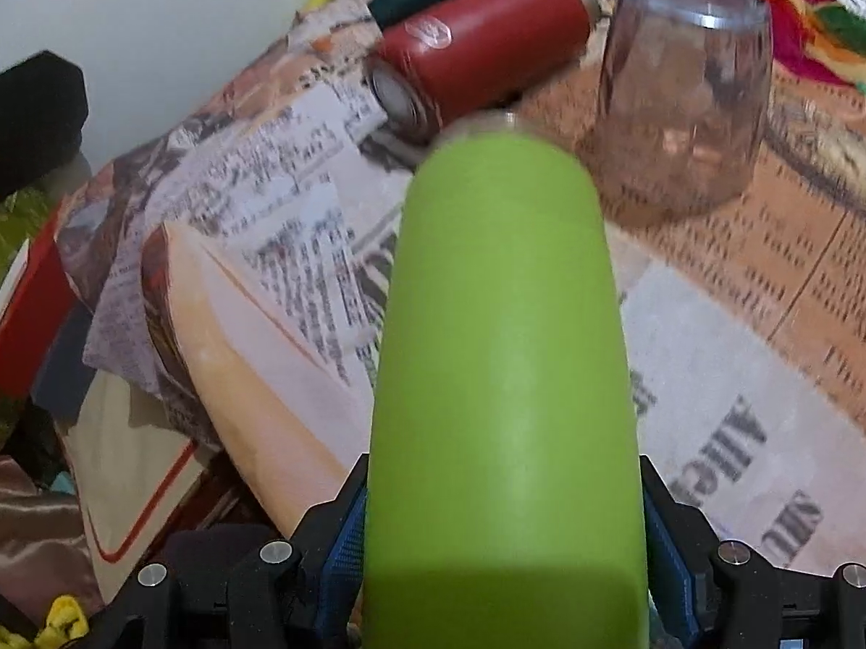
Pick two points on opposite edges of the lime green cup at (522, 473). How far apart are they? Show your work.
Actual span ≈ 5.6 cm
Opposite edges: (369, 473), (639, 473)
Span in pixels = 639 − 369 = 270 px
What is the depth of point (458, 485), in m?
0.076
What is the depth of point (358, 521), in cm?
8.9
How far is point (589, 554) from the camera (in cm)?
7.1
